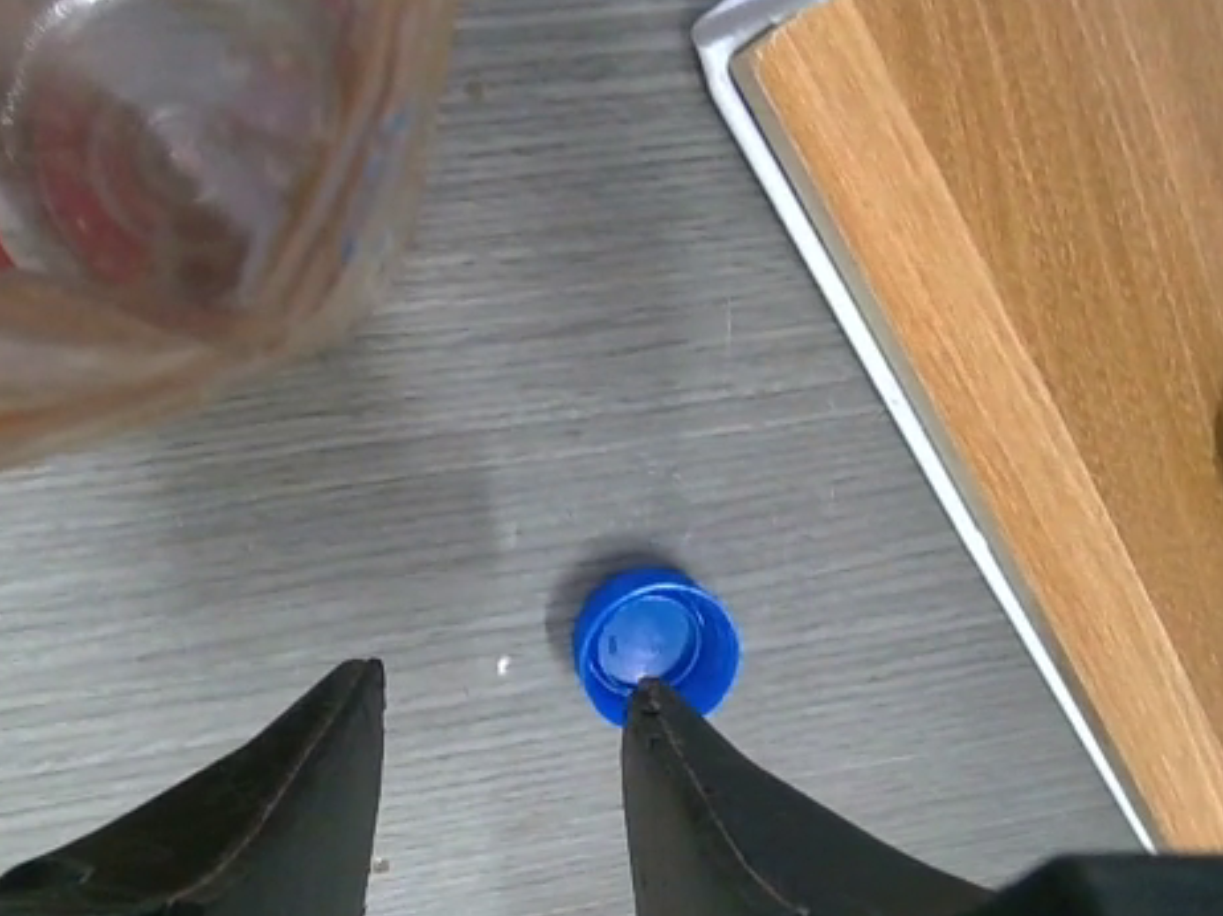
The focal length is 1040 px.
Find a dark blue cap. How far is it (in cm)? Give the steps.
Location: (657, 644)
Opposite edges: (572, 654), (738, 633)
Apparent size = √((738 - 572)² + (654 - 633)²) = 167 px
Actual size ≈ 3.1 cm
Distance from the camera = focal length × actual size / apparent size = 1040 × 3.1 / 167 = 19.3 cm
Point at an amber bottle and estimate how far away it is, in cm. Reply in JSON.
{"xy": [9, 189], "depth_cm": 15.8}
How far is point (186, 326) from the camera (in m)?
0.170
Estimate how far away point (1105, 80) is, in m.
0.173
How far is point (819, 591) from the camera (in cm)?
20.8
